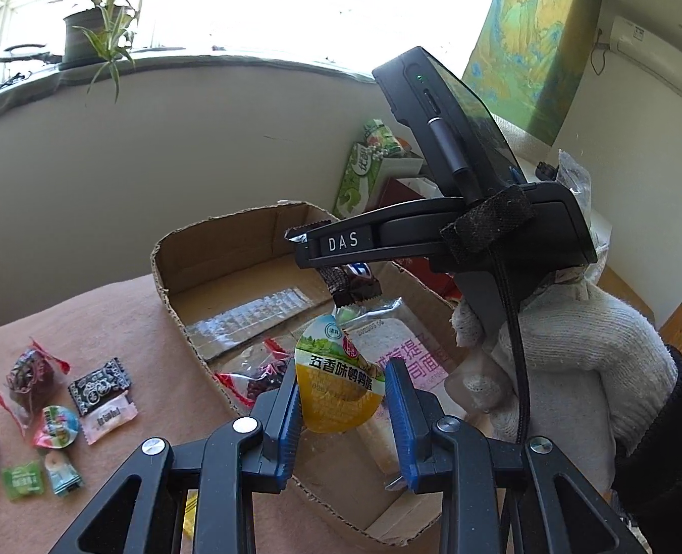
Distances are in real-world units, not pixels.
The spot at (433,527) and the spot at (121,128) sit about 702 millimeters from each other.
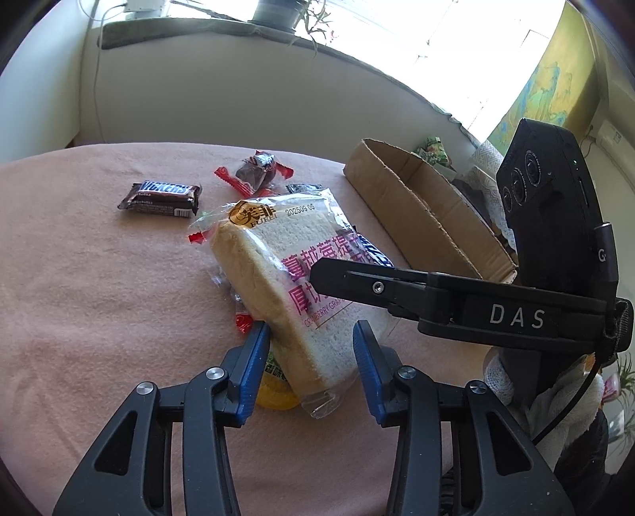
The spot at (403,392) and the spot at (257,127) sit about 732 millimeters from each other.
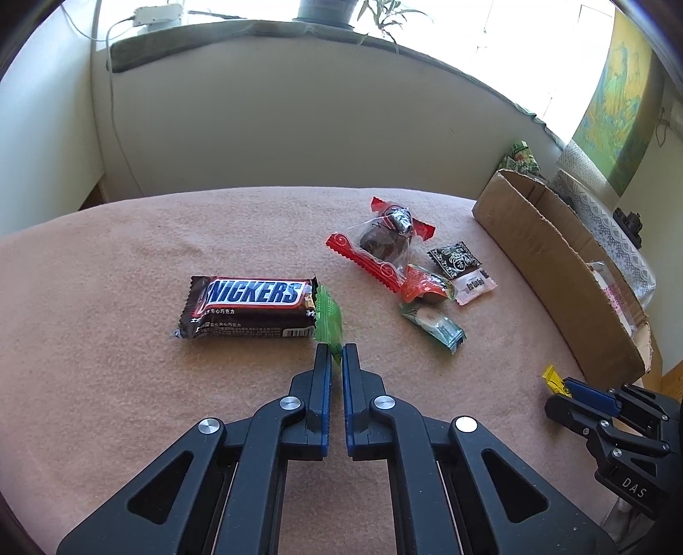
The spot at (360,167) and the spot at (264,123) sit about 279 millimeters from each other.
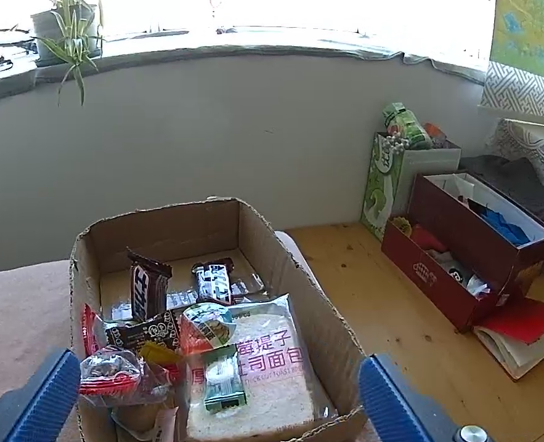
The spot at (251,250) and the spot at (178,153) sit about 446 millimeters from each other.
